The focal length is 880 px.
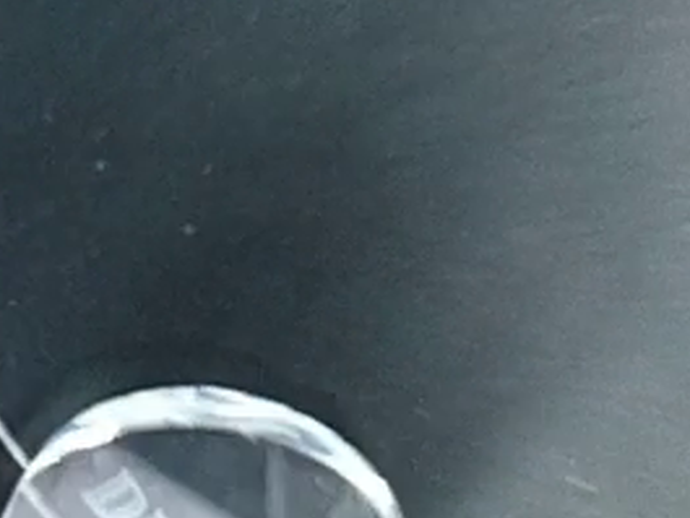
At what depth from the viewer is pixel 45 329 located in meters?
0.116

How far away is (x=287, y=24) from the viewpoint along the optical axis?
105 millimetres

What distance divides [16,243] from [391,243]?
50mm

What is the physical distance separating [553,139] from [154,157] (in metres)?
0.052

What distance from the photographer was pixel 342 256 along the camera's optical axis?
0.115 metres

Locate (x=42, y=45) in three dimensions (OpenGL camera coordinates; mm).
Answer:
(-38, 27, -104)

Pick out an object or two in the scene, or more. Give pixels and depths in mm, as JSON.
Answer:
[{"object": "black mat", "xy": [331, 32], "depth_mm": 106}]

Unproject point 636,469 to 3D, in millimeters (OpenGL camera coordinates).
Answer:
(46, -33, -129)

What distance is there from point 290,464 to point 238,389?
0.014 metres

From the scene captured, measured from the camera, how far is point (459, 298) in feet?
0.388

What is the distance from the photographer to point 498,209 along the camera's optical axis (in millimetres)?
115

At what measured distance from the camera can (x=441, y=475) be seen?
12.7 centimetres

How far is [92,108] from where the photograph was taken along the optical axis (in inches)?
4.22

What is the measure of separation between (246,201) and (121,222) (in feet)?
0.055

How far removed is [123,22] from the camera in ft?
0.341
